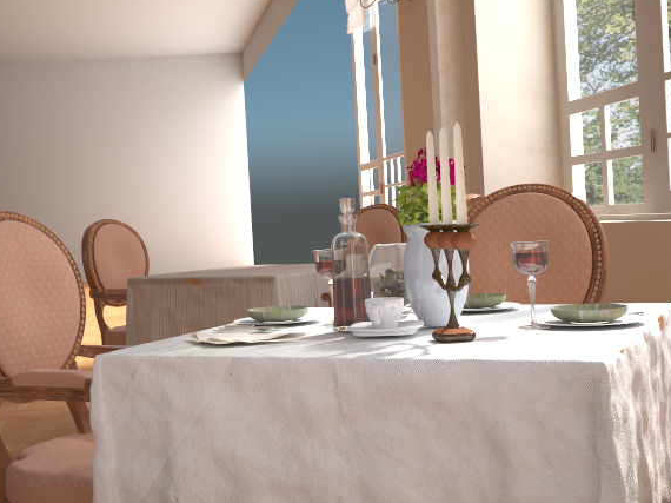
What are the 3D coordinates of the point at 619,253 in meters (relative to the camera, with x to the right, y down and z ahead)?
(1.02, 0.01, 3.87)

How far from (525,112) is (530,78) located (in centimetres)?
15

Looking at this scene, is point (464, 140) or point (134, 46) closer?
point (464, 140)

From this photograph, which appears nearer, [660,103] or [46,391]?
[46,391]

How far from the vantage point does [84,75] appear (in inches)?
728

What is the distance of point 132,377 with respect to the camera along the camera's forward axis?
159 cm

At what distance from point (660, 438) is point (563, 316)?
0.27 m

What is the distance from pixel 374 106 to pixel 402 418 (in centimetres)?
695

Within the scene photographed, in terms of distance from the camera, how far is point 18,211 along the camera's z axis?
18340 millimetres

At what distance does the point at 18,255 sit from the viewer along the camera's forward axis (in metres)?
2.16

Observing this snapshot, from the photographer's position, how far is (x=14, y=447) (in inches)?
167

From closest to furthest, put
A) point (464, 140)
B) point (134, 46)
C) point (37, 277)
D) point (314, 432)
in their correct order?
point (314, 432) < point (37, 277) < point (464, 140) < point (134, 46)

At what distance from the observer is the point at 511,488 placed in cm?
136

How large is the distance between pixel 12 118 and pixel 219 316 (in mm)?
15555

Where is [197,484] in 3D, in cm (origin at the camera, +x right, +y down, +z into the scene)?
(-21, 35, 154)

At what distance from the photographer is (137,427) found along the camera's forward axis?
5.22 ft

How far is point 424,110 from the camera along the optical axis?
4.99 meters

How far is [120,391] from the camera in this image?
161 centimetres

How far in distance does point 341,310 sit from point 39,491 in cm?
66

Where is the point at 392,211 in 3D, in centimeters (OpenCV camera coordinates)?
(27, -19, 501)

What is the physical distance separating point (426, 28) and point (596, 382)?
12.3 feet

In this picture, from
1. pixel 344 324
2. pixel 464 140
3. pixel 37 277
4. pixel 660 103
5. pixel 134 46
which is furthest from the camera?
pixel 134 46
